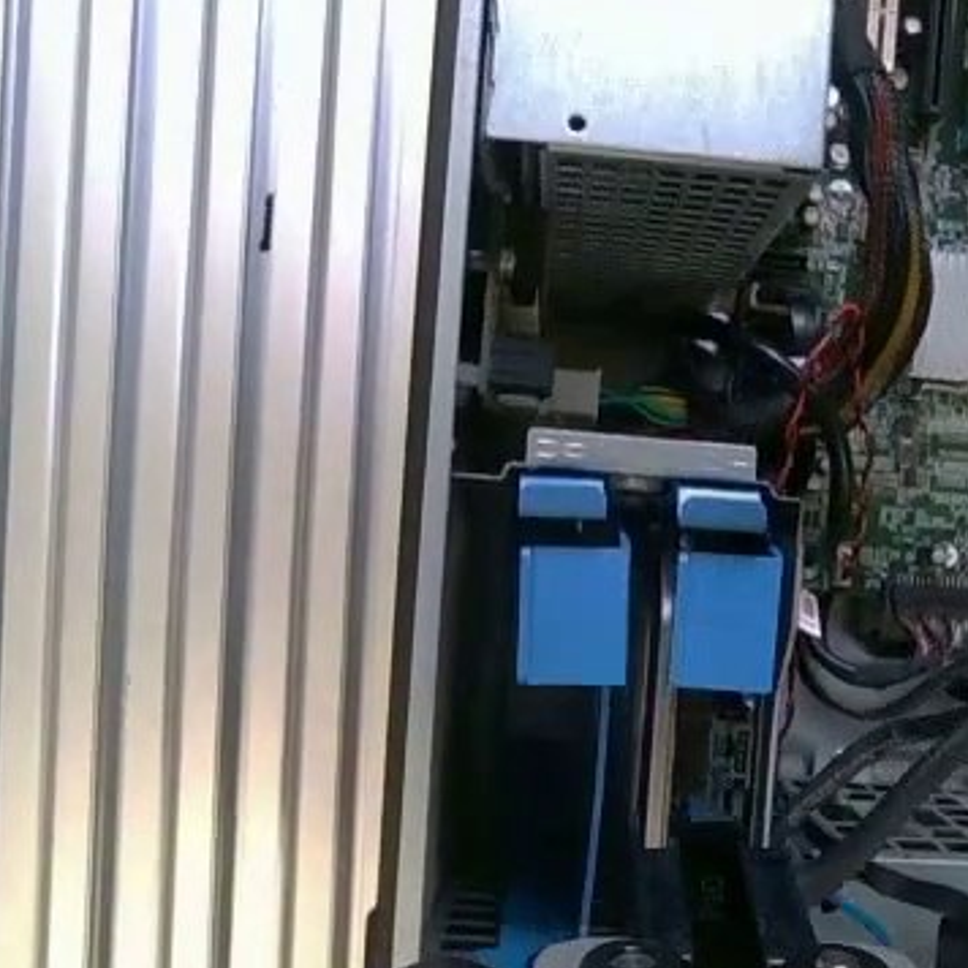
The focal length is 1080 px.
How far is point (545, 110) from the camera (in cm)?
19.1
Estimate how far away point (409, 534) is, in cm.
19.2
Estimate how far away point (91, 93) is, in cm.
33.9
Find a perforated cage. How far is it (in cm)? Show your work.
Location: (645, 235)
Edges: (548, 228), (768, 246)
Size in pixels = √((768 − 548)² + (246 − 228)²) = 221 px
Actual size ≈ 5.1 cm
Depth = focal length × actual size / size in pixels = 1080 × 5.1 / 221 = 24.9 cm
